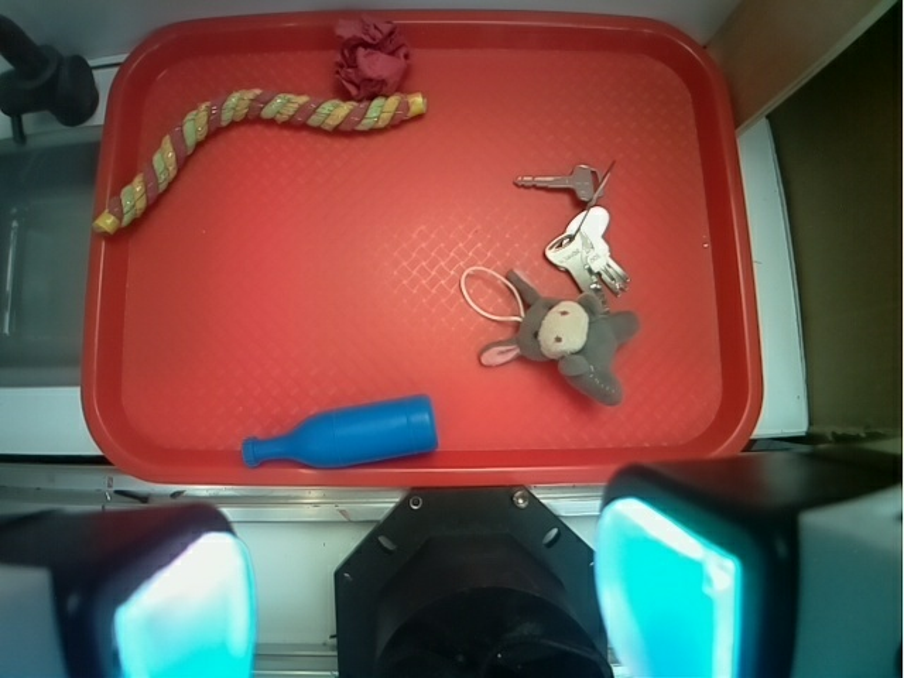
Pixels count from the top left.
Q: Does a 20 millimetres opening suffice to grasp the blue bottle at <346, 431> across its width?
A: No.
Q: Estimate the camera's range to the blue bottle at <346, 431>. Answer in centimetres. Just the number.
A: 25
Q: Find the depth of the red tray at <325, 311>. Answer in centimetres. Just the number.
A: 28
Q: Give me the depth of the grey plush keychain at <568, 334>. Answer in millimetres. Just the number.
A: 258
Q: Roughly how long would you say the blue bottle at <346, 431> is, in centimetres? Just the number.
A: 11
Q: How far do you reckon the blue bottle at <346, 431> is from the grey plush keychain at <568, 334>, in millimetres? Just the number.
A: 133
